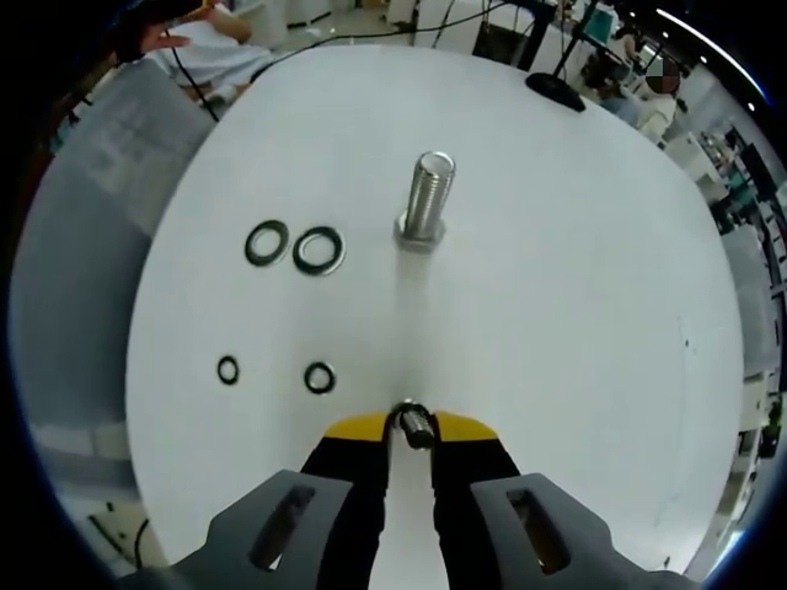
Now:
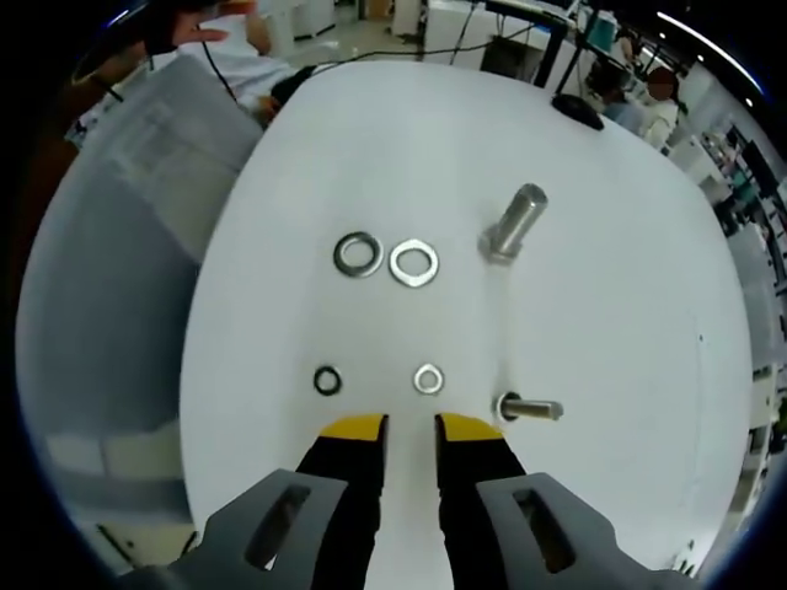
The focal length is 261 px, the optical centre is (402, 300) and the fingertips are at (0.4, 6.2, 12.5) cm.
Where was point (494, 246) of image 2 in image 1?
[410, 230]
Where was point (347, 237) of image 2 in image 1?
[260, 227]
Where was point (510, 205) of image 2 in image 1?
[415, 180]
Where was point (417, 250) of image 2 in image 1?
[326, 236]
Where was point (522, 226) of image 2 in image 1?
[431, 206]
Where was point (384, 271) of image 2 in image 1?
[288, 258]
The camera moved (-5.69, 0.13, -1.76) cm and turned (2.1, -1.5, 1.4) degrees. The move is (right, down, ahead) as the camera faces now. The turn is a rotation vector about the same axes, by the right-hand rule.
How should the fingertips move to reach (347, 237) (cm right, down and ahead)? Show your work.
Match in image 1: (260, 227)
Lens distortion: too large to triangulate
Depth ≈ 18.3 cm
Right of the camera ≈ -4.0 cm
Down from the camera ≈ -4.6 cm
From the fingertips = (right, down, depth) - fingertips = (-4.0, -4.6, 18.3) - (0.4, 6.2, 12.5) = (-4.4, -10.8, 5.8) cm
Between the fingers? no
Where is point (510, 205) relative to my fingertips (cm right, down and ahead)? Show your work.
Match in image 1: (415, 180)
Lens distortion: too large to triangulate
Depth ≈ 14.2 cm
Right of the camera ≈ 6.6 cm
Down from the camera ≈ -5.8 cm
From the fingertips = (right, down, depth) - fingertips = (6.6, -5.8, 14.2) - (0.4, 6.2, 12.5) = (6.2, -12.0, 1.7) cm
Between the fingers? no
